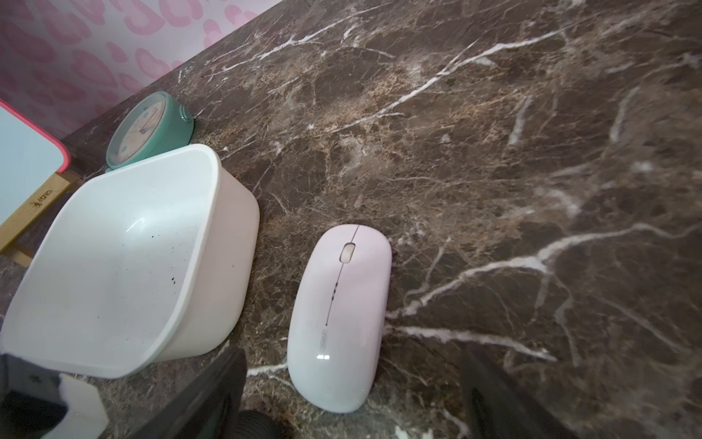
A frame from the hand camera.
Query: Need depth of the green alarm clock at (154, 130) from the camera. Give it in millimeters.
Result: roughly 323 mm
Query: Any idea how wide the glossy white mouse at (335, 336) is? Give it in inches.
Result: roughly 2.3 in
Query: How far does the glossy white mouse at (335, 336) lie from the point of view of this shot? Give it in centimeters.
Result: roughly 14.3 cm
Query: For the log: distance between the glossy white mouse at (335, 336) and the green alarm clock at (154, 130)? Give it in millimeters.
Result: roughly 351 mm
